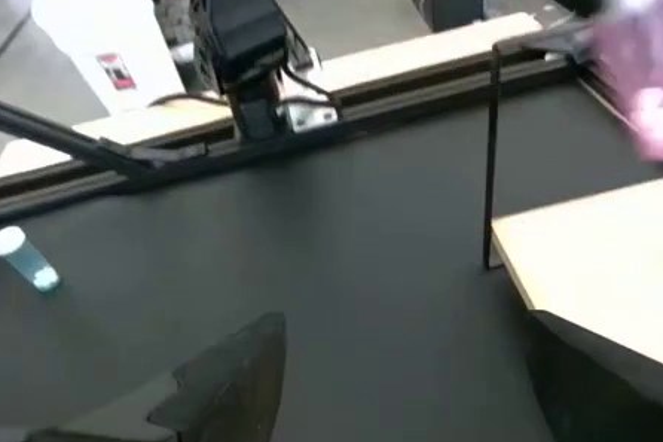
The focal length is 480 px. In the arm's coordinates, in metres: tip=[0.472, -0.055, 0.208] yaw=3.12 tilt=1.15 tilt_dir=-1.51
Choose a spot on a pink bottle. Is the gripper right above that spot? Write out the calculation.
Pink bottle: at (647, 64)
Going straight down, the gripper lands: below the image
Offset right in the image ≈ 0.086 m
Offset up in the image ≈ 0.088 m
Image right, in the arm's axes = (cos(yaw), sin(yaw)) = (cos(3.12), sin(3.12)) = (-1.000, 0.022)
Image up, in the arm's axes = (-sin(yaw), cos(yaw)) = (-0.022, -1.000)
Move = offset right * image right + offset up * image up = 0.086 * (-1.000, 0.022) + 0.088 * (-0.022, -1.000) = (-0.088, -0.086) m
Target = tip + move = (0.472, -0.055) + (-0.088, -0.086) = (0.384, -0.141) m
Distance to move = sqrt((-0.088)^2 + (-0.086)^2) = 0.123 m
Lined up (within 0.02 m)? 0.123 >= 0.02, so no
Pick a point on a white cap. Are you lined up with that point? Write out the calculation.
White cap: at (6, 241)
Going straight down, the gripper lands: below the image
Offset right in the image ≈ -0.344 m
Offset up in the image ≈ 0.228 m
Image right, in the arm's axes = (cos(yaw), sin(yaw)) = (cos(3.12), sin(3.12)) = (-1.000, 0.022)
Image up, in the arm's axes = (-sin(yaw), cos(yaw)) = (-0.022, -1.000)
Move = offset right * image right + offset up * image up = -0.344 * (-1.000, 0.022) + 0.228 * (-0.022, -1.000) = (0.339, -0.236) m
Target = tip + move = (0.472, -0.055) + (0.339, -0.236) = (0.811, -0.291) m
Distance to move = sqrt(0.339^2 + (-0.236)^2) = 0.413 m
Lined up (within 0.02 m)? 0.413 >= 0.02, so no
